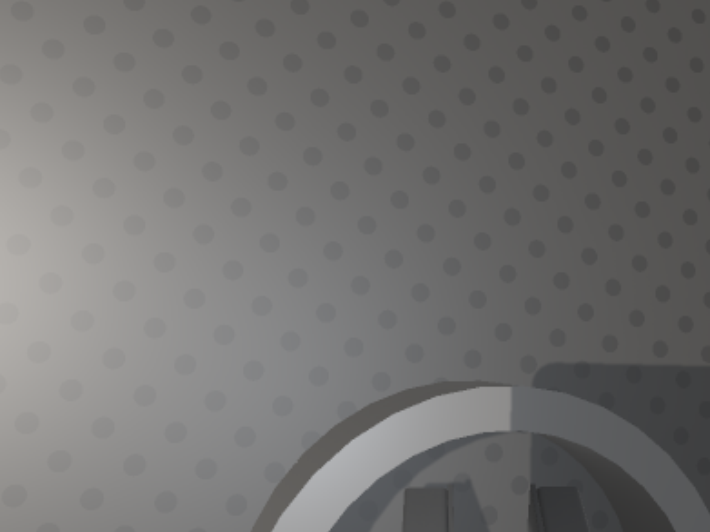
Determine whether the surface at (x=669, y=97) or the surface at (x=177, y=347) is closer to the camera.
surface at (x=177, y=347)

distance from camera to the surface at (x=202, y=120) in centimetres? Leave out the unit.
14.4

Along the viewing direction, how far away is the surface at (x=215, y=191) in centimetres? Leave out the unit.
14.2

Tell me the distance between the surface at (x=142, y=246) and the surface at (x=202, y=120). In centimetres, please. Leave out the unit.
2.7

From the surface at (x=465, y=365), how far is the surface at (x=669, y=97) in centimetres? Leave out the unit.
8.1

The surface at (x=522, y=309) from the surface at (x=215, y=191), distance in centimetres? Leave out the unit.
6.7

